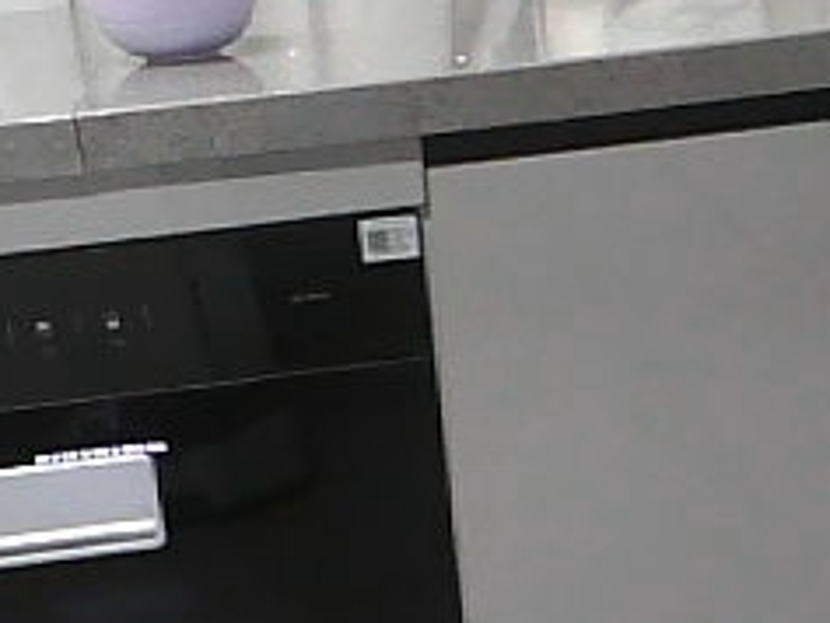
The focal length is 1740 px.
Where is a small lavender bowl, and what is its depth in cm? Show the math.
Location: (169, 12)
Edges: (99, 22), (252, 5)
Span in the image = sqrt((252 - 99)**2 + (22 - 5)**2) = 154 px
Real span ~ 11.5 cm
Distance = focal length * real span / span in the image = 1740 * 11.5 / 154 = 129.9 cm
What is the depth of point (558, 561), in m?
1.31
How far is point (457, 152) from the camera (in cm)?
118.1
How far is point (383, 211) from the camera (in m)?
1.18
